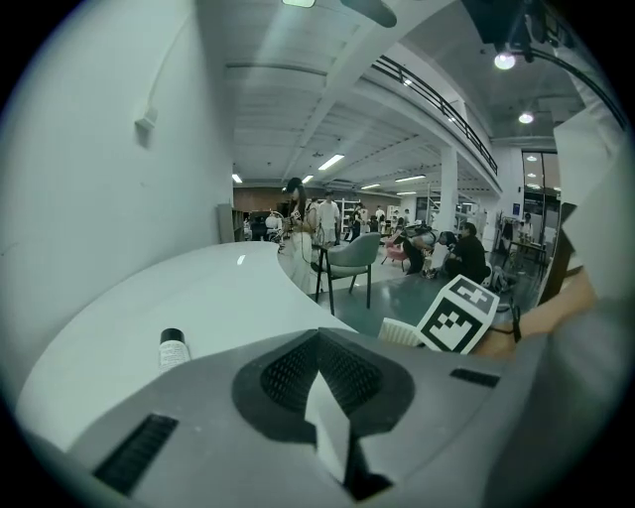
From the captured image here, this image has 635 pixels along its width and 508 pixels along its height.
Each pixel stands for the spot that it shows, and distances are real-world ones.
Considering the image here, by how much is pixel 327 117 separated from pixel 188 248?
9.037 feet

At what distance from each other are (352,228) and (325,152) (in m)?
2.164

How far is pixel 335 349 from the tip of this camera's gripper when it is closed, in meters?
0.032

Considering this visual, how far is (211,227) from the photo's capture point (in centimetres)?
115.2

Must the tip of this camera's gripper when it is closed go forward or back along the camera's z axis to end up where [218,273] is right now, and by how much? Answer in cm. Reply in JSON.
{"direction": "forward", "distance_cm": 27.7}

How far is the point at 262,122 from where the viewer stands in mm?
1989

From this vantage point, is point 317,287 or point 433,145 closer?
point 317,287

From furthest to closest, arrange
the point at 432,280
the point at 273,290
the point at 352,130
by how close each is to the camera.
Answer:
the point at 352,130, the point at 432,280, the point at 273,290

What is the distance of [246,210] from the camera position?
4.700 m

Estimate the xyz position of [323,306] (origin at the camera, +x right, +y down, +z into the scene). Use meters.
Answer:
(0.081, 0.525, 1.506)

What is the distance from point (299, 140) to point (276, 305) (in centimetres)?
352.9

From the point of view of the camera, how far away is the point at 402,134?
2.246m

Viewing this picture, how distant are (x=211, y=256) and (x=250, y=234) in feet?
11.191

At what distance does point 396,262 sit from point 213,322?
4016mm

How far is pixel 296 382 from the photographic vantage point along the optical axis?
0.072 metres

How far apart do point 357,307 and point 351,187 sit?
411.7cm

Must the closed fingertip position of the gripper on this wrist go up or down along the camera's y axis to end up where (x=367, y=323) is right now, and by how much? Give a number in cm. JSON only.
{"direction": "down", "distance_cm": 56.0}

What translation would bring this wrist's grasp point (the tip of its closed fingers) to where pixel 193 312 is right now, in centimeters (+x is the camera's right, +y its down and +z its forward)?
(-22.7, 4.8, 10.5)

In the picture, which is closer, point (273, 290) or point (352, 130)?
point (273, 290)

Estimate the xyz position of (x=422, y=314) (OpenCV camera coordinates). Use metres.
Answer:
(1.091, 0.603, 1.297)

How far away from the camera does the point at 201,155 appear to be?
840 millimetres

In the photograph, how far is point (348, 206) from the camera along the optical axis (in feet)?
14.581

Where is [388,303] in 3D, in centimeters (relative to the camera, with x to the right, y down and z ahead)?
(81.2, 53.5, 154.7)

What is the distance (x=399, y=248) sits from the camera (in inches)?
126.43

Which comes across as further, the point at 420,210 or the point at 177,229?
the point at 420,210

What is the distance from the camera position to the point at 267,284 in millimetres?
343

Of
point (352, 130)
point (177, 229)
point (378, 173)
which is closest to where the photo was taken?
point (177, 229)
